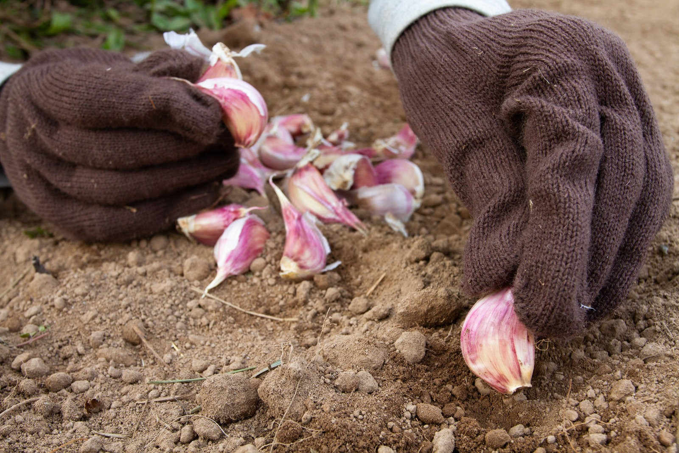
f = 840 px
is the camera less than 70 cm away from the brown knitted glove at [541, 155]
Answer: Yes
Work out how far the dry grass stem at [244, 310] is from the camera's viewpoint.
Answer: 38.2 cm
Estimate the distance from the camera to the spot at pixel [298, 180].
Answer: 42.5 cm
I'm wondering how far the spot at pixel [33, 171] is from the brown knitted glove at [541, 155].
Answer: 24.7 cm
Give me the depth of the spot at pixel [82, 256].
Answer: 42.3 cm
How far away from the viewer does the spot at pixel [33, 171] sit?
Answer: 41.5 cm
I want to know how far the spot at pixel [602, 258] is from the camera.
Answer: 30.6 cm
